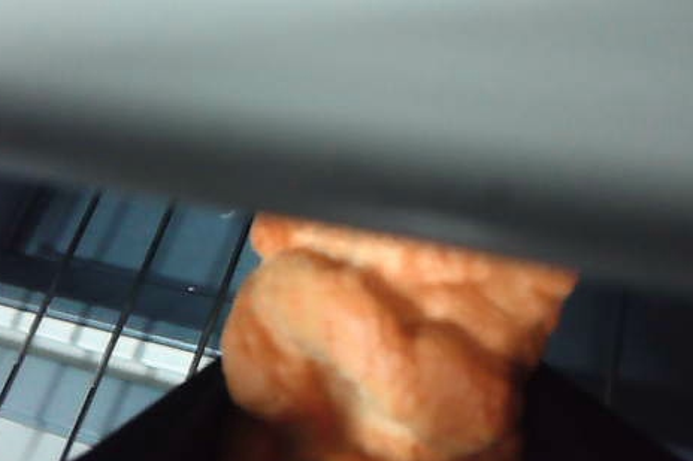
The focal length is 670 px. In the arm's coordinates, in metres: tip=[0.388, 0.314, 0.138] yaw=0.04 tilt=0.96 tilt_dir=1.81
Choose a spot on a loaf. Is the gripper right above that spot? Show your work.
Loaf: at (383, 378)
Spot straight below the gripper: (377, 372)
Error right in the image: about 0.009 m
Error up in the image: about -0.011 m
Image right, in the arm's axes = (cos(yaw), sin(yaw)) = (cos(0.04), sin(0.04)) = (0.999, 0.040)
Image up, in the arm's axes = (-sin(yaw), cos(yaw)) = (-0.040, 0.999)
Move = error right * image right + error up * image up = 0.009 * (0.999, 0.040) + (-0.011) * (-0.040, 0.999) = (0.009, -0.011) m
Goal = tip + move = (0.388, 0.314) + (0.009, -0.011) = (0.397, 0.303) m
Length of the move = sqrt(0.009^2 + (-0.011)^2) = 0.014 m
Lined up (within 0.02 m)? 0.014 < 0.02, so yes
